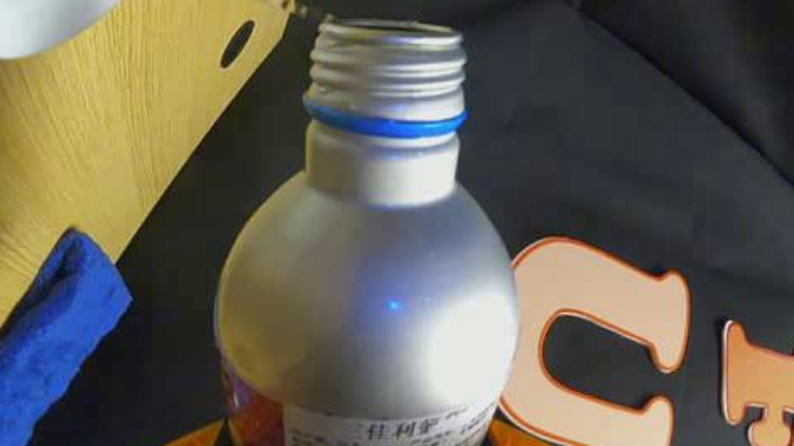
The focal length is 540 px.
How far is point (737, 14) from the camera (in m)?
0.598
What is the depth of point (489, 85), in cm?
64.5
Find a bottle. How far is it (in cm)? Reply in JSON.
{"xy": [367, 315], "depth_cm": 8.2}
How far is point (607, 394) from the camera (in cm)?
51.1
